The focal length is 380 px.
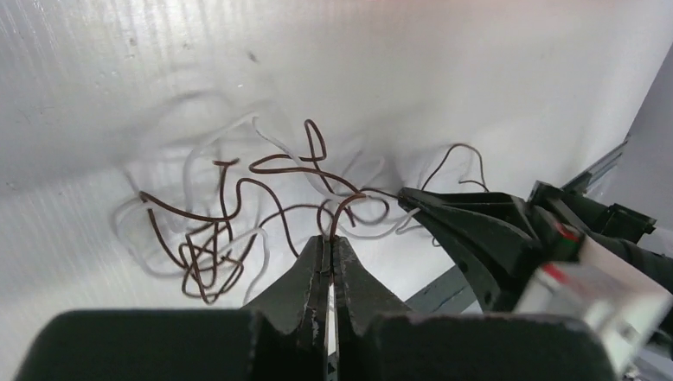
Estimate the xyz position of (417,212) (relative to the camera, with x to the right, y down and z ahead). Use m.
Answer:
(0.061, 0.018, 0.285)

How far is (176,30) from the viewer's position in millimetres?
150

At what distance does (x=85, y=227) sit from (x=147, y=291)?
0.051 m

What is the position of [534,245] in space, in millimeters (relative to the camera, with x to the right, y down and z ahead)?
(105, 30, 198)

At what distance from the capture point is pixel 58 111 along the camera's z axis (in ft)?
0.449

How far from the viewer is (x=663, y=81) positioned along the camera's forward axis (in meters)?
0.717

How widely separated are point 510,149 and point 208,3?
0.343 m

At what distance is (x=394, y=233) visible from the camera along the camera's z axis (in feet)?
1.066

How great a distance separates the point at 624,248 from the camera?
0.215 m

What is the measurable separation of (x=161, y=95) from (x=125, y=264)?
0.084 m

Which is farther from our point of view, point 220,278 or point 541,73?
point 541,73

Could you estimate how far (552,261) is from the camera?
0.193 metres

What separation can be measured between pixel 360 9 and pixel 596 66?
0.390 meters

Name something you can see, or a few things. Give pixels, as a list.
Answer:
- cables [210,251]

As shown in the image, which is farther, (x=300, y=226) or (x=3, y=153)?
(x=300, y=226)

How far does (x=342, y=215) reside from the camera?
266 mm

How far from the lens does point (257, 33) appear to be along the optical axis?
0.563 feet

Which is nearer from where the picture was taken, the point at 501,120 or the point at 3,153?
the point at 3,153
